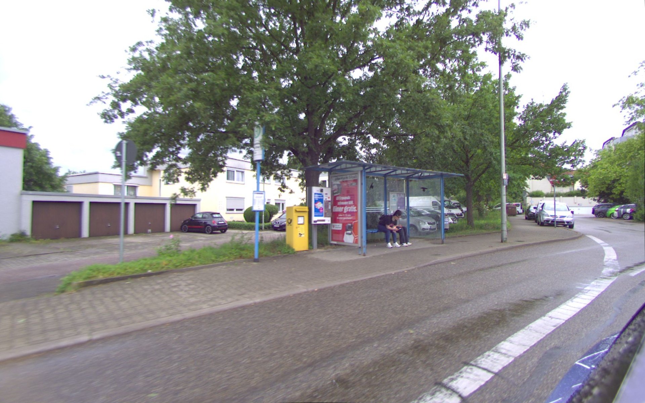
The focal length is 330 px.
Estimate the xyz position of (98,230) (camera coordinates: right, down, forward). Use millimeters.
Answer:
(-13299, 1901, 20234)

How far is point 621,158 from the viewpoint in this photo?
37.7m

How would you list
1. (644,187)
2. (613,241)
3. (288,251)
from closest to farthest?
(288,251) < (613,241) < (644,187)

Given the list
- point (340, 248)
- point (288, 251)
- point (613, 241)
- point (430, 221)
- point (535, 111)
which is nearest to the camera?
point (288, 251)

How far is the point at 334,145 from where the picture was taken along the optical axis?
1564 centimetres

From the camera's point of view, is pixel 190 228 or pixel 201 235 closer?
pixel 201 235

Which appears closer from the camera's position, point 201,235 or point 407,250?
point 407,250

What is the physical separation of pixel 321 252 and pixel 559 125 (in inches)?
496

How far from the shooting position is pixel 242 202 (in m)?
31.4

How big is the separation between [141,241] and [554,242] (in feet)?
61.0

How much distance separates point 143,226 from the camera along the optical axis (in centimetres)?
2275

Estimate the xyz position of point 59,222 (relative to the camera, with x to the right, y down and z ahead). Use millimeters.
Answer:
(-14283, 1312, 18444)

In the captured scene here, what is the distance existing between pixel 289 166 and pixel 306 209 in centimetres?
966

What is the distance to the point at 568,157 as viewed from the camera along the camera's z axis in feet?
53.7

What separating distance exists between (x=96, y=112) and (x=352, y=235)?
8.47 metres

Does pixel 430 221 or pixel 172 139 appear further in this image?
pixel 430 221

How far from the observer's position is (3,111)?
910 inches

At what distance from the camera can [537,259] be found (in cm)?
836

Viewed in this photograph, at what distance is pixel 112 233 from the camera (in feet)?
68.7

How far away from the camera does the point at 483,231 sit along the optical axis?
1507cm

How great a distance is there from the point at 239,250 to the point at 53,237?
52.3 feet

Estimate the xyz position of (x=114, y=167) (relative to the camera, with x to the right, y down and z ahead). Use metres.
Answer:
(-5.78, -0.84, 9.45)

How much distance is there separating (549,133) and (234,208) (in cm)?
2409
